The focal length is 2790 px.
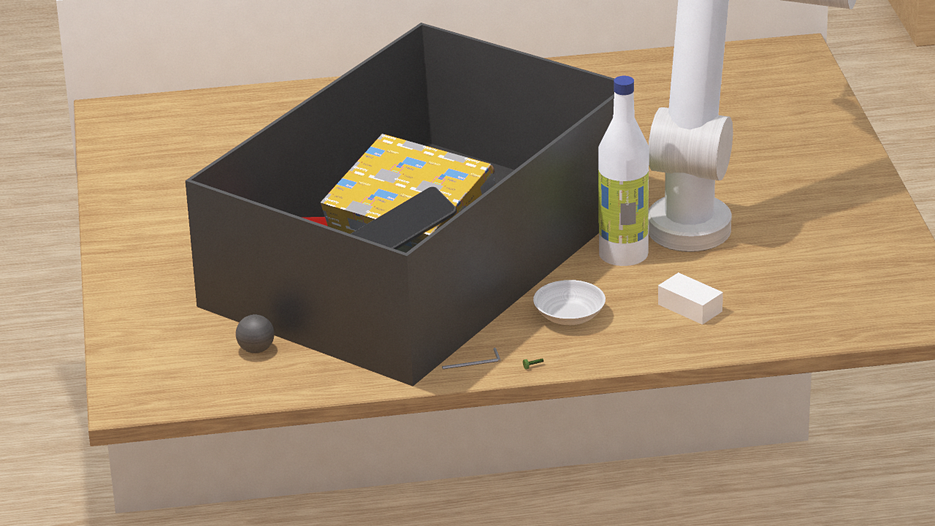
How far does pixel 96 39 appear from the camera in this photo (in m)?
4.731

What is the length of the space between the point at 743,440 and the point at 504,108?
1.158 metres

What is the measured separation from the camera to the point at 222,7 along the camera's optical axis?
4733 millimetres

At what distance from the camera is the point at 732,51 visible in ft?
15.981

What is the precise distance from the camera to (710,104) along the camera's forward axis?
422.6cm

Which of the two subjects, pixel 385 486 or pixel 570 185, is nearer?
pixel 570 185

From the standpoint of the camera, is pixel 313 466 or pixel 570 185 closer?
pixel 570 185

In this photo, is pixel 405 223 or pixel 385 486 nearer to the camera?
pixel 405 223

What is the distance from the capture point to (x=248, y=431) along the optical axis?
17.030 ft

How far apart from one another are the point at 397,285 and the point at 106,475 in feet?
5.181

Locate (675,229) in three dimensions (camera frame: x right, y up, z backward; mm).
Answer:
(320, 51, -4297)

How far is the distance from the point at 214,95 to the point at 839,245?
1.144 meters

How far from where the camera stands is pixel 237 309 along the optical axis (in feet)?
13.643

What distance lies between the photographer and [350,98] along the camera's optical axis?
4.392 m

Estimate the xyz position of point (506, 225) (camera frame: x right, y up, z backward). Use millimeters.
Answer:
(58, 55, -4109)

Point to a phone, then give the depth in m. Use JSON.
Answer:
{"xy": [408, 219], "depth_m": 4.066}

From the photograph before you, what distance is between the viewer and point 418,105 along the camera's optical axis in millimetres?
4566

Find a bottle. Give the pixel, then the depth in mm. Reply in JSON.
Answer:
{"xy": [623, 183], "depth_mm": 4201}

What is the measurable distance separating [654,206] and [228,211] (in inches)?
27.67
